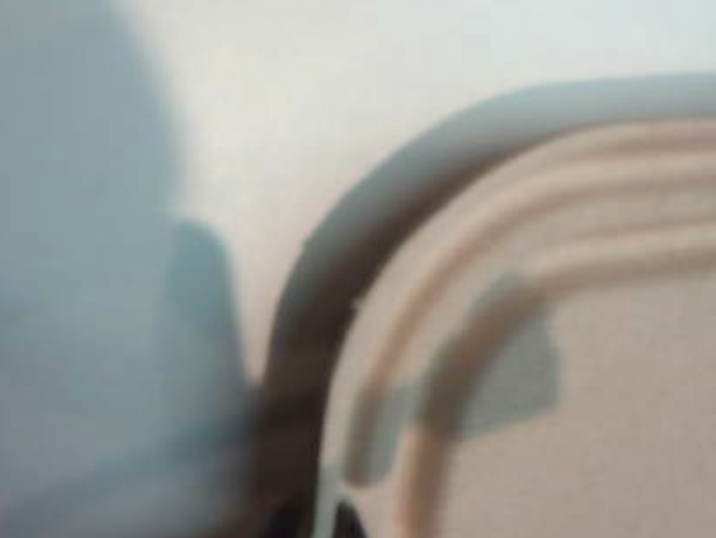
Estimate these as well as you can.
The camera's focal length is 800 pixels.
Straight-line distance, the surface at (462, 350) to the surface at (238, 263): 1.3 inches.
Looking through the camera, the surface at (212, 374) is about 4.0 inches away.
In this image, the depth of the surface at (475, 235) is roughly 4.1 inches.
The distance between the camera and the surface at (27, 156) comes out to 3.4 inches.
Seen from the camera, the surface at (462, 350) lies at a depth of 4.3 inches.
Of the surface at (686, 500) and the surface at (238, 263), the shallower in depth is the surface at (238, 263).
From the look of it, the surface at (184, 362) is 3.9 inches from the camera.
